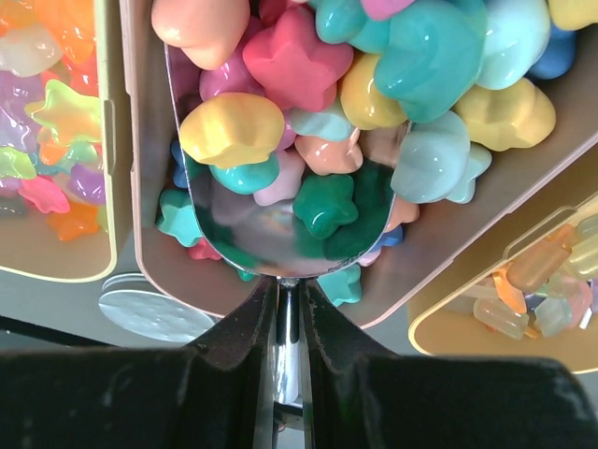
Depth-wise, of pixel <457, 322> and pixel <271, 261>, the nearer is pixel <271, 261>.
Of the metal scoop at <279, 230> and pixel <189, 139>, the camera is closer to pixel <189, 139>.
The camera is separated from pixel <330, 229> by 13 centimetres.
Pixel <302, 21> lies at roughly 8 centimetres from the camera.
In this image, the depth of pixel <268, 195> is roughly 13 centimetres.
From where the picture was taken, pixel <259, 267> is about 13 centimetres away.
